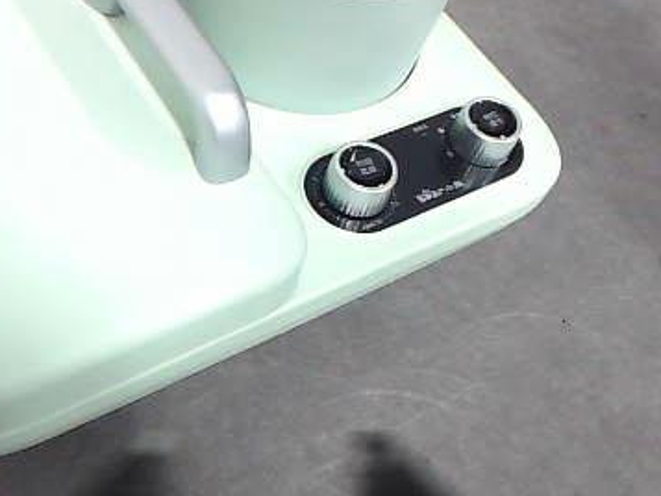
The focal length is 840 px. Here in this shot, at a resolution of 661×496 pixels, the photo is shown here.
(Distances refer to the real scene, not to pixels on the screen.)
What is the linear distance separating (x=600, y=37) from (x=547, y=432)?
0.329m

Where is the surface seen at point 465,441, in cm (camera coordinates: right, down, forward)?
(6.7, 9.6, 42.3)

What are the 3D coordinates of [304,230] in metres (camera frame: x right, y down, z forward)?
(-0.011, -0.008, 0.362)

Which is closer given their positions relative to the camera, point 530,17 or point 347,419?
point 347,419

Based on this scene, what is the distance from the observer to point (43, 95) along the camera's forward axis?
1.192ft

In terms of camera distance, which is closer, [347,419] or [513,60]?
[347,419]

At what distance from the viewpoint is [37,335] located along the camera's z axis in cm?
30.3

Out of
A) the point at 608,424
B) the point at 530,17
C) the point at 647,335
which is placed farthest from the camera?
the point at 530,17

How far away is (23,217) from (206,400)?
0.128m

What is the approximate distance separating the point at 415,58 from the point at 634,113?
20.8 centimetres

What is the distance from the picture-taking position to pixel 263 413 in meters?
0.402

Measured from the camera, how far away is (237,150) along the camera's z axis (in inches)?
13.63

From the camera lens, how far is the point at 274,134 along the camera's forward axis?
16.82 inches

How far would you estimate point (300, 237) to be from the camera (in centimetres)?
35.7

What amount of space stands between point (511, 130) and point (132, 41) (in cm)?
19.9

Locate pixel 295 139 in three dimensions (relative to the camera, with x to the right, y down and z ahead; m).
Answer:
(-0.018, -0.055, 0.429)

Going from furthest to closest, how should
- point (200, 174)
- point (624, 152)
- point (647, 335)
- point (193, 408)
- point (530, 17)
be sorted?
point (530, 17) → point (624, 152) → point (647, 335) → point (193, 408) → point (200, 174)

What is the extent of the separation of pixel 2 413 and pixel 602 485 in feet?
0.954

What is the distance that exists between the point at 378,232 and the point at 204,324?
111mm

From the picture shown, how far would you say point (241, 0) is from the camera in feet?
1.273

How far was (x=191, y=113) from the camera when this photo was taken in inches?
13.55

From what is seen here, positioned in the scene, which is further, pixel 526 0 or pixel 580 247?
pixel 526 0

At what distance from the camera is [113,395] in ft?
1.097
